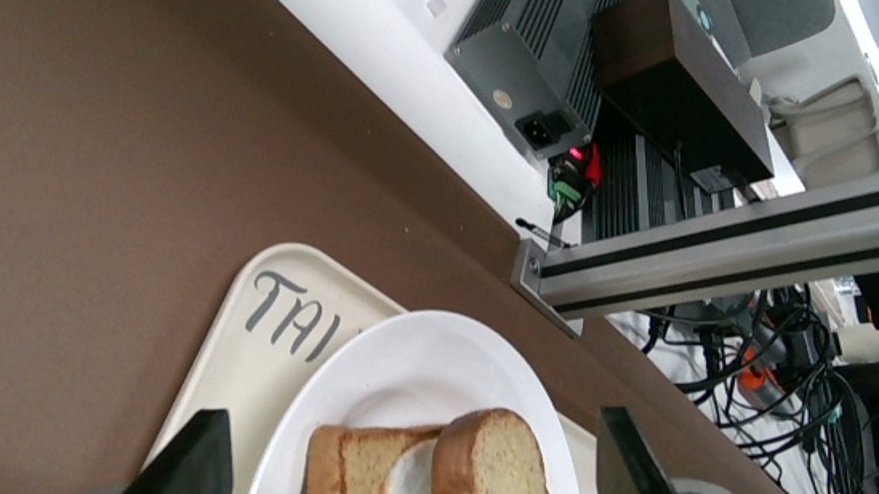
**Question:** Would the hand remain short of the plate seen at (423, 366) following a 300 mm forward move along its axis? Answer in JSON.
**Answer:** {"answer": false}

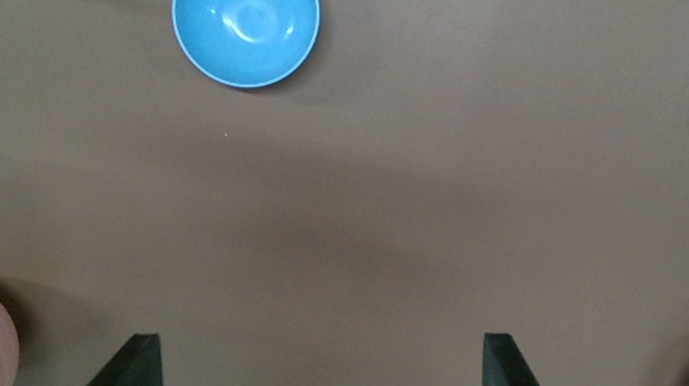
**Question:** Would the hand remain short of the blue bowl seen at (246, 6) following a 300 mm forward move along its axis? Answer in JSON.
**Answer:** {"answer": true}

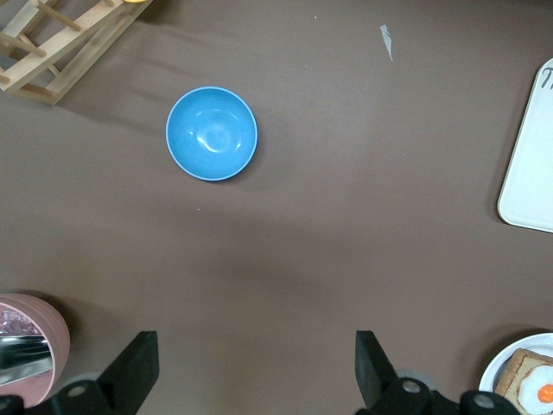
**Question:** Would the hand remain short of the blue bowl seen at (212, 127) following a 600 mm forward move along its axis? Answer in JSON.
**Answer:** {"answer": false}

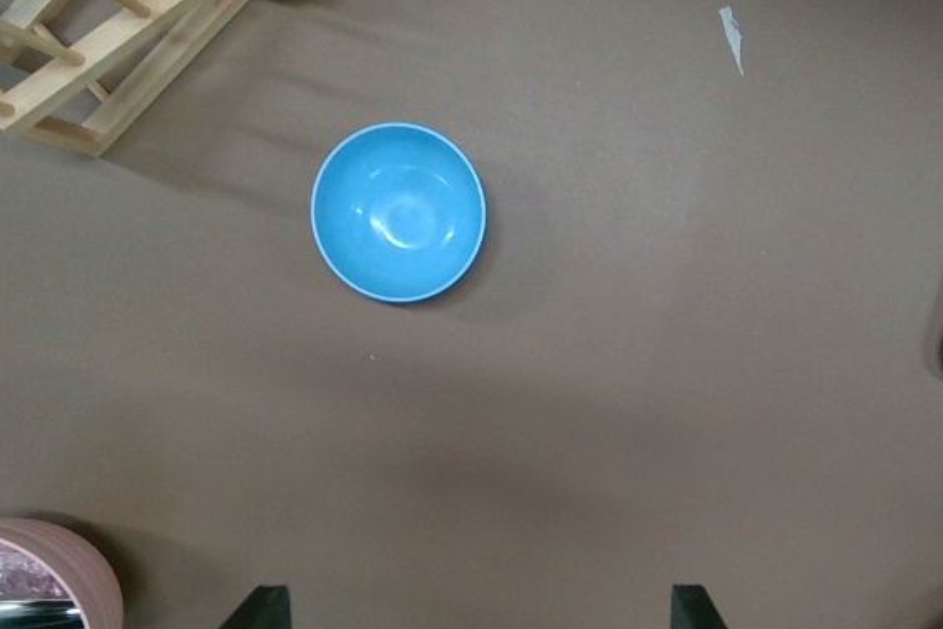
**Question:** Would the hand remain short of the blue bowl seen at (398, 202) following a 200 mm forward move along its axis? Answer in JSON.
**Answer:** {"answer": true}

